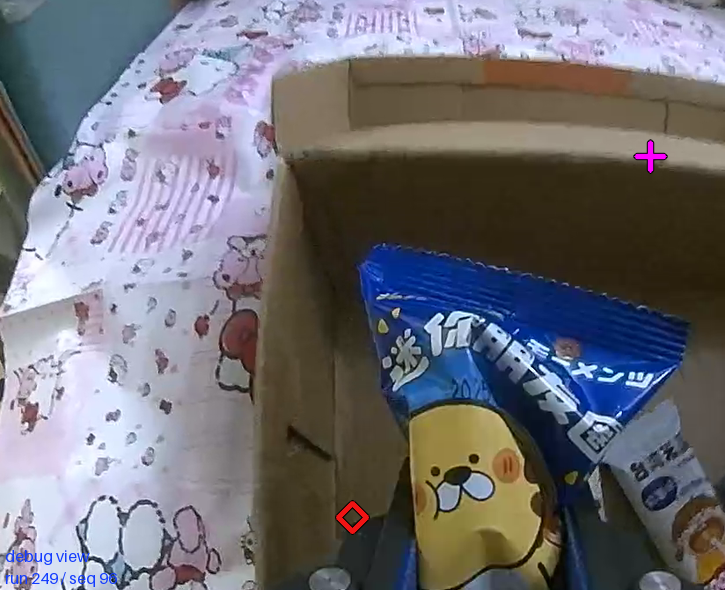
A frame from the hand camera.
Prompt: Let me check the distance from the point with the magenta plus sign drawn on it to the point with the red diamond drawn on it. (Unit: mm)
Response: Approximately 184 mm

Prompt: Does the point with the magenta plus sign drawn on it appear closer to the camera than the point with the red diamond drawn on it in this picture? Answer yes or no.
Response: Yes

